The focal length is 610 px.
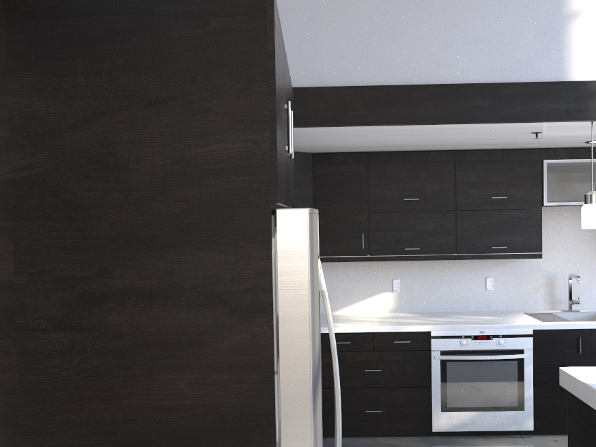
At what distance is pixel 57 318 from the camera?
1135mm

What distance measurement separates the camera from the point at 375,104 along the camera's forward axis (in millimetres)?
3001

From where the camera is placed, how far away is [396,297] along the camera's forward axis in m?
5.35

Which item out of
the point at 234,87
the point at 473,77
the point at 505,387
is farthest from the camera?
the point at 505,387

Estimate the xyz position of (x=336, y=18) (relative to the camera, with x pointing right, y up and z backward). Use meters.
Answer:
(0.19, 1.02, -3.03)

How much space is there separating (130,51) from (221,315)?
1.69ft

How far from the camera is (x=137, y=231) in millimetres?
1129

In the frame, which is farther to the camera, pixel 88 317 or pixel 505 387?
pixel 505 387

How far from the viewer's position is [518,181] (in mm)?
4978

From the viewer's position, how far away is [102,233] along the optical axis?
3.71 ft

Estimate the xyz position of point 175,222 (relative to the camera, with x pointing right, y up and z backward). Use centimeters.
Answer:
(-23, 0, -113)

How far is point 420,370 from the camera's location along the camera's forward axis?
15.4 ft

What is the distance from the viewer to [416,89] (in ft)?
9.82

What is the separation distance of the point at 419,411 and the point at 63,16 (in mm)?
4246

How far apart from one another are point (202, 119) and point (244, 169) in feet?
0.40

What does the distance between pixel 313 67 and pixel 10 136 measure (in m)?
2.09

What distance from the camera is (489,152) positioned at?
498cm

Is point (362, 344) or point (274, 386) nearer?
point (274, 386)

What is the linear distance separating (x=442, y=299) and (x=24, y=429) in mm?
4579

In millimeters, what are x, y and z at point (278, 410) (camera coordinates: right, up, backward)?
(-38, -356, -1144)

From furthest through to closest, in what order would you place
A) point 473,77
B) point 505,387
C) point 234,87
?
1. point 505,387
2. point 473,77
3. point 234,87

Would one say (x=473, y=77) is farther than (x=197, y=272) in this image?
Yes

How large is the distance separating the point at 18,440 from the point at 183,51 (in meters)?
0.79
